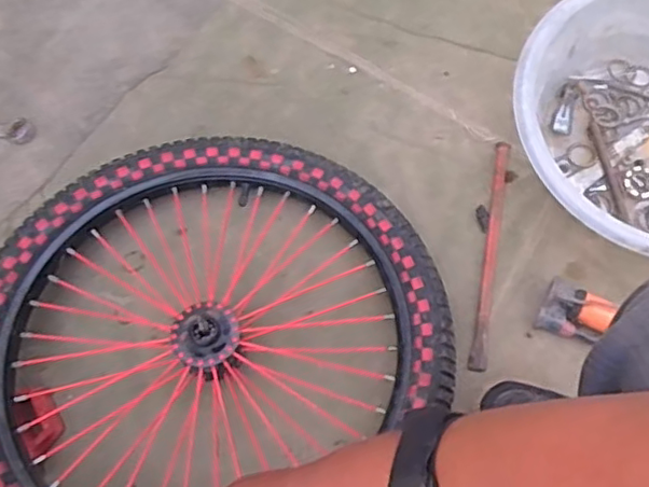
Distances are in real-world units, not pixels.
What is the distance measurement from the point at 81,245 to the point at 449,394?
1.374 feet

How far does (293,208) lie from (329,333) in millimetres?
159

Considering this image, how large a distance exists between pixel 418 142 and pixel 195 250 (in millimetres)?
301

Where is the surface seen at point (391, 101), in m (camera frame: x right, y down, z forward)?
(0.088, -0.181, 0.813)

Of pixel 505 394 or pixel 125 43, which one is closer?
pixel 505 394

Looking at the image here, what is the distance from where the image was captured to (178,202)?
29.02 inches

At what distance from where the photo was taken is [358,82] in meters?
0.820

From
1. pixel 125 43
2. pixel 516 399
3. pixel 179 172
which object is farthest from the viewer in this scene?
pixel 125 43

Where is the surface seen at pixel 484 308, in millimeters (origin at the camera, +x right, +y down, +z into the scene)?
(183, 73, 720)

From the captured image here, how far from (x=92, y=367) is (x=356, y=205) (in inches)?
13.79

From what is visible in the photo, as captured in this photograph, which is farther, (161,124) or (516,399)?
(161,124)

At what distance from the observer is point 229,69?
0.836 m

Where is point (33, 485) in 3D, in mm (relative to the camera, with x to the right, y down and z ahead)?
(-260, 217, 596)

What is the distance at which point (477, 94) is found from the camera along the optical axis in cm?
81.3

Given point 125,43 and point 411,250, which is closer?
point 411,250

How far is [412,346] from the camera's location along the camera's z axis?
0.650 meters

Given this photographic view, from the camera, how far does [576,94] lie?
783 mm

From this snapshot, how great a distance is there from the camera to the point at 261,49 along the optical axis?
2.762 ft

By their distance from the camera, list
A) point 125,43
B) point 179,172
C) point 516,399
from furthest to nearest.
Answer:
point 125,43
point 179,172
point 516,399

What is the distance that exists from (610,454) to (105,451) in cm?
59.7

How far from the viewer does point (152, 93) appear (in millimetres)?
829

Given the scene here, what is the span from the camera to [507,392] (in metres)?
0.662

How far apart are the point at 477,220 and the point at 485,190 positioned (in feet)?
0.131
